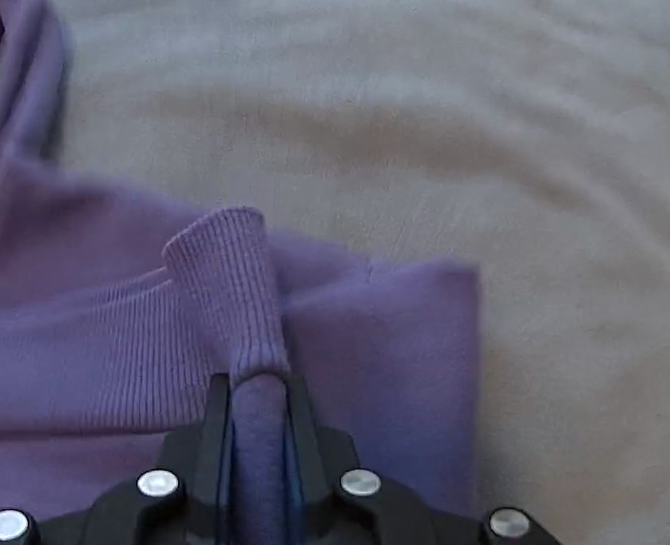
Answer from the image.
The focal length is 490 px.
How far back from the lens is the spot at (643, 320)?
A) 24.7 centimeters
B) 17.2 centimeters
B
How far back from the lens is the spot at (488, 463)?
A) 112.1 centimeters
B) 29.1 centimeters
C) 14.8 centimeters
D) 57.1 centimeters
C
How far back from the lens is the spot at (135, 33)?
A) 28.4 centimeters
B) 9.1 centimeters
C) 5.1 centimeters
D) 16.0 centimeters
A
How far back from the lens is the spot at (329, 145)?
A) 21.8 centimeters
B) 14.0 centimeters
A
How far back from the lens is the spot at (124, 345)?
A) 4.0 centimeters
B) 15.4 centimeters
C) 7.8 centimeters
B
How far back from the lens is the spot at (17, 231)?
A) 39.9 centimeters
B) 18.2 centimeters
B
